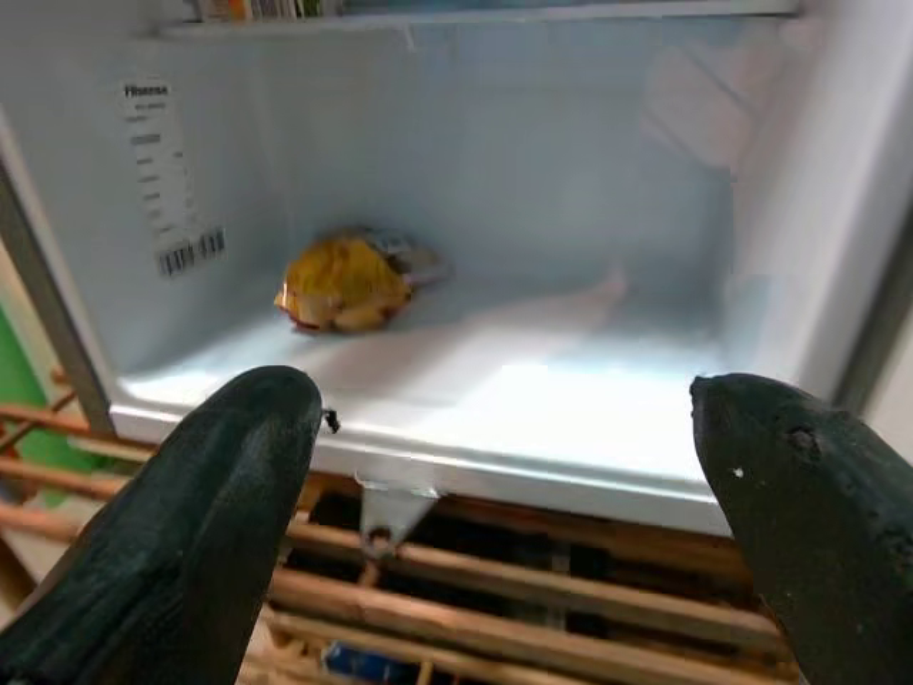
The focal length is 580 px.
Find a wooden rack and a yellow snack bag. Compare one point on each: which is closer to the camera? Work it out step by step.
Wooden rack: pixel (514, 570), depth ~ 27.5 cm
Yellow snack bag: pixel (347, 283), depth ~ 38.1 cm
Comparison: 27.5 < 38.1
Answer: wooden rack
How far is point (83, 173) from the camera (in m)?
0.31
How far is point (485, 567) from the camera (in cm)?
27.7
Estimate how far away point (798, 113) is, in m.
0.25
